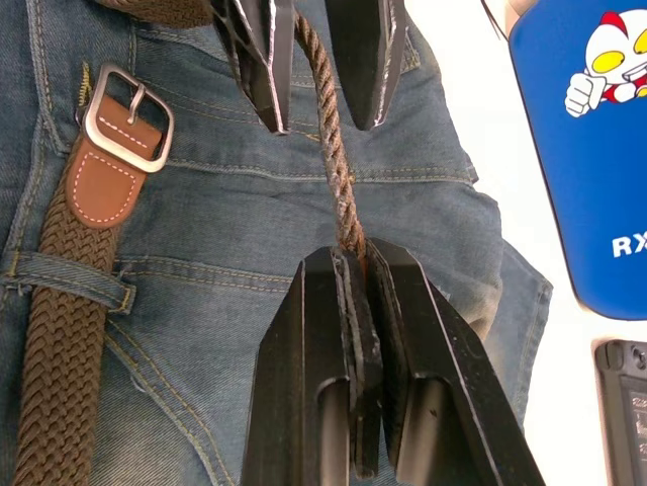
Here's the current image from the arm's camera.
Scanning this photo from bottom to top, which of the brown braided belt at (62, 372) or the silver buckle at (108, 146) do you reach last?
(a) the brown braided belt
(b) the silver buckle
b
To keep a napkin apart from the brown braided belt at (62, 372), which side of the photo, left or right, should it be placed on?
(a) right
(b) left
a
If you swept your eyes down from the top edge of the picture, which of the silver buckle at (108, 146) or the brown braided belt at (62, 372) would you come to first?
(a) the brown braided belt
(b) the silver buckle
b
